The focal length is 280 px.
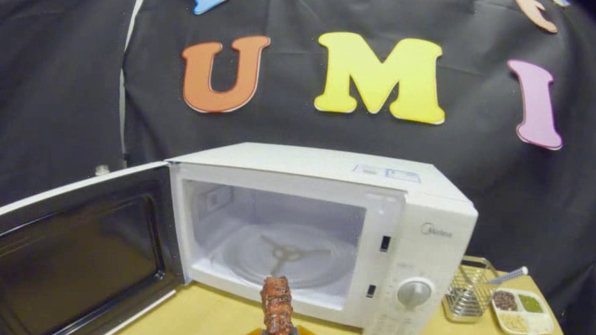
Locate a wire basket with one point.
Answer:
[469,292]

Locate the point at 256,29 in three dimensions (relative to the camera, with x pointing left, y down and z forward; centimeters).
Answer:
(10.5, -47.5, 70.3)

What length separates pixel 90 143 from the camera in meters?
0.725

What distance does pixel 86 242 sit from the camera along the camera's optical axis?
21.3 cm

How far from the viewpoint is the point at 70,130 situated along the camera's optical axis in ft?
2.164

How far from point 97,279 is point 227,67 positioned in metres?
0.706

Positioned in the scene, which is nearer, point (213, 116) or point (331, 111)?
point (331, 111)

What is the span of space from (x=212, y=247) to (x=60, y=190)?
288mm

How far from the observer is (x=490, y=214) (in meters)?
0.596

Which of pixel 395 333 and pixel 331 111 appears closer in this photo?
pixel 395 333

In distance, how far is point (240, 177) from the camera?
0.321m

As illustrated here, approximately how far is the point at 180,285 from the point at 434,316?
1.430ft

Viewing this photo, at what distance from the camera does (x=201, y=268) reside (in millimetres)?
373

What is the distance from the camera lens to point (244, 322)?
309 millimetres

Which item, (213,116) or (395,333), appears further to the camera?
(213,116)

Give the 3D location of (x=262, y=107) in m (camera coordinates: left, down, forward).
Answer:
(0.094, -0.193, 0.727)

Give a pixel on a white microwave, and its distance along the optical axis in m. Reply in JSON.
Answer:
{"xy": [418, 239], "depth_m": 0.242}

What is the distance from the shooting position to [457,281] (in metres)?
0.382

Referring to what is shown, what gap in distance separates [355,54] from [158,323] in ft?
2.561
